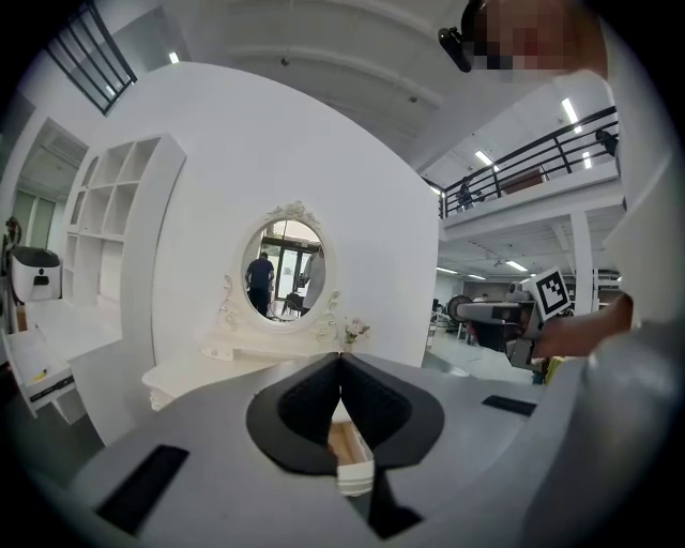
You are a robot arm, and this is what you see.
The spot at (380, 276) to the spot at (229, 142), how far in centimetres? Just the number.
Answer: 128.3
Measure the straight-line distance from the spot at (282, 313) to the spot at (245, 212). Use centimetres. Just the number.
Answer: 58.4
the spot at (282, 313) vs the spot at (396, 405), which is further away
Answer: spot at (282, 313)
